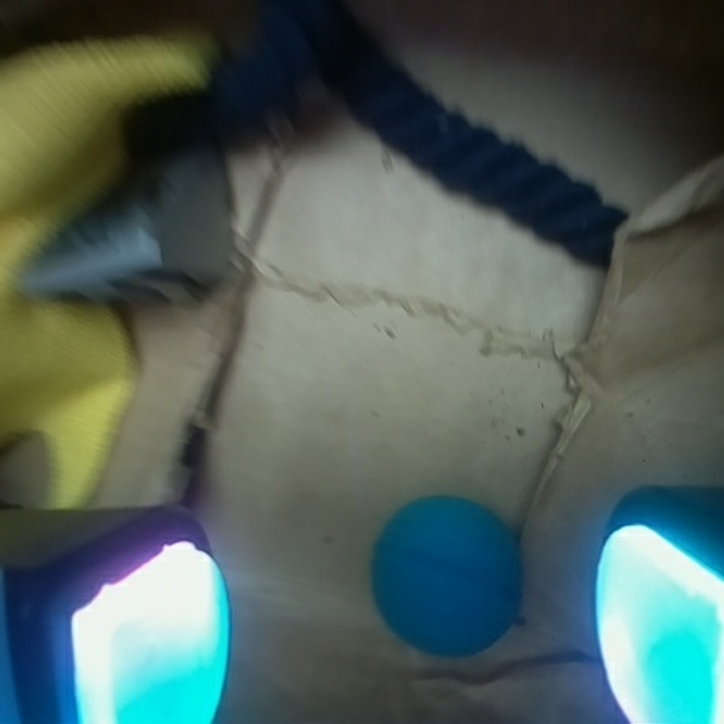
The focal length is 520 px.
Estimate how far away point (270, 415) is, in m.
0.158
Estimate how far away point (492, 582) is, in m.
0.123
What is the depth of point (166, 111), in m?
0.136
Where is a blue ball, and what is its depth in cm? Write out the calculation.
Pixel: (447, 574)
Edges: (446, 496), (446, 656)
Size in the image = 656 - 496 = 160 px
Actual size ≈ 3.9 cm
Depth = focal length × actual size / size in the image = 520 × 3.9 / 160 = 12.7 cm
